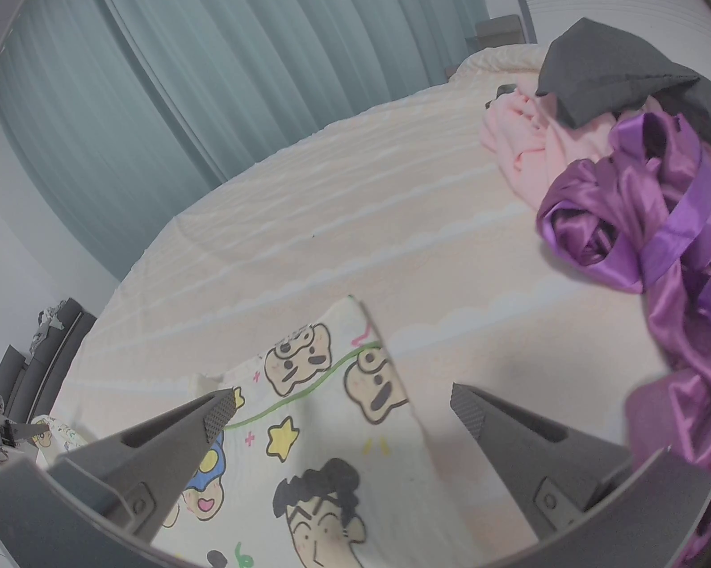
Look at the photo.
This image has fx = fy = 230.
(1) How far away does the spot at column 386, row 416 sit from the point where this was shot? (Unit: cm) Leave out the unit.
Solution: 9.4
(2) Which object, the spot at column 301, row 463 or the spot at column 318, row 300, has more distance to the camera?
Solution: spot at column 318, row 300
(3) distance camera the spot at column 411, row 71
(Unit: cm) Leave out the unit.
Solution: 85.6
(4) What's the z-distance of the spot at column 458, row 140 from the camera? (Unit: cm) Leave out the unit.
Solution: 27.4
